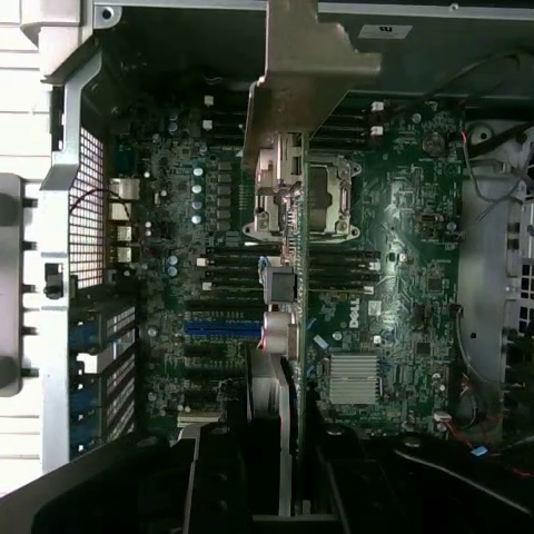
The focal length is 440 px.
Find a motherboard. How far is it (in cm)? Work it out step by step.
Position in the image: (367, 233)
Endpoints: (119, 271), (456, 264)
Apparent size = sqrt((456 - 119)^2 + (271 - 264)^2) = 337 px
Physical size ≈ 29.9 cm
Distance = focal length * physical size / apparent size = 440 * 29.9 / 337 = 39.0 cm
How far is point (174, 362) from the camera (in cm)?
39.2
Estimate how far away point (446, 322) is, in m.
0.393
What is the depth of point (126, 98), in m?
0.320
